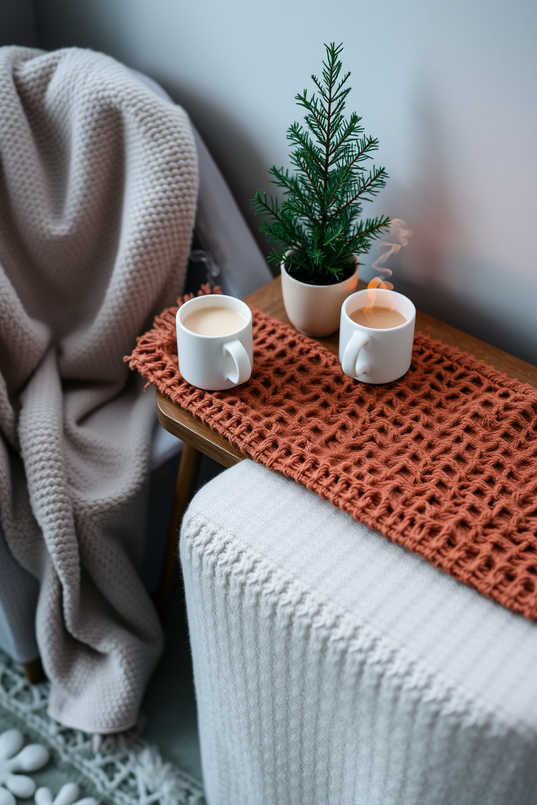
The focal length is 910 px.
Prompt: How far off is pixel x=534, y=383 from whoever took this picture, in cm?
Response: 108.5

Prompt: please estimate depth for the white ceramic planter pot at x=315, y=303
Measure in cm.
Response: 111.0

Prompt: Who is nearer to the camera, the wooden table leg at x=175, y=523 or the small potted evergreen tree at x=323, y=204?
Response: small potted evergreen tree

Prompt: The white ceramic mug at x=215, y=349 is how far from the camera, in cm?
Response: 102.2

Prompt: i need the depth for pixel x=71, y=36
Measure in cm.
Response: 150.2

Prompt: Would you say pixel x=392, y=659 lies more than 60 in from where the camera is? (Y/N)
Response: N

